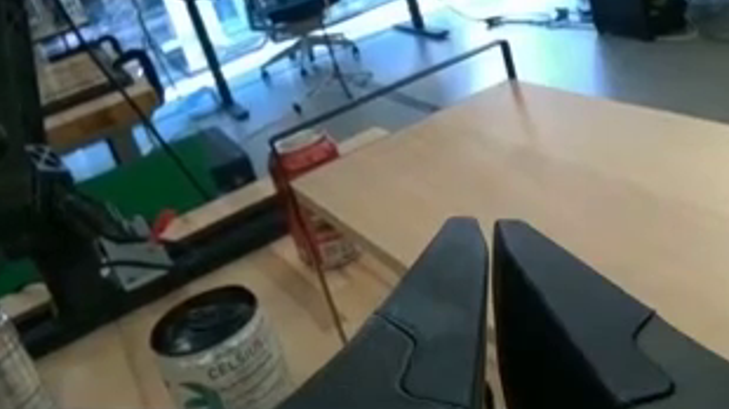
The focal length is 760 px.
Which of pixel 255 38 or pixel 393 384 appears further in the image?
pixel 255 38

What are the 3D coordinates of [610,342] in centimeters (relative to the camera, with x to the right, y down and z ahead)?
(2.2, 1.2, 6.9)

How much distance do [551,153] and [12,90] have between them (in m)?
0.495

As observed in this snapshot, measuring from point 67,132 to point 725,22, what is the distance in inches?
111.12

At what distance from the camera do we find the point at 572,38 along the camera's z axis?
3634mm

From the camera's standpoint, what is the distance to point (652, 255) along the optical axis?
0.299m

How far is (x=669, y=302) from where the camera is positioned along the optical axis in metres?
0.274

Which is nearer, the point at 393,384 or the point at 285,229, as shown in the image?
the point at 393,384

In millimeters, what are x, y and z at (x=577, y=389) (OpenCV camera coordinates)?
(19, 16, 67)

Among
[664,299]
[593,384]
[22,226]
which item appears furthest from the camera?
[22,226]

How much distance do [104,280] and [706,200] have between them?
57.9 centimetres

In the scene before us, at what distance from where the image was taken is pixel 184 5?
12.713 feet

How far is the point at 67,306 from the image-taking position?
2.403 ft

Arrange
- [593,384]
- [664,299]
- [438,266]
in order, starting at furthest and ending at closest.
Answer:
[664,299] > [438,266] > [593,384]

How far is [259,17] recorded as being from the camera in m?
3.798

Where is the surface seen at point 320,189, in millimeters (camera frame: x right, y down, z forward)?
(-26, -11, 489)

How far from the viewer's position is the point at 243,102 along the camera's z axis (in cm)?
381.7

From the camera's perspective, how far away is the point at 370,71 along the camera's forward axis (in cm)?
381.9

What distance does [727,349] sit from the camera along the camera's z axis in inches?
9.66

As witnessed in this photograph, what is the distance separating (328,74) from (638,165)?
11.828ft

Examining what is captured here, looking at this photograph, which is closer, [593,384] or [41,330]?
[593,384]

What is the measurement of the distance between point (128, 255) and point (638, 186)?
0.578 meters
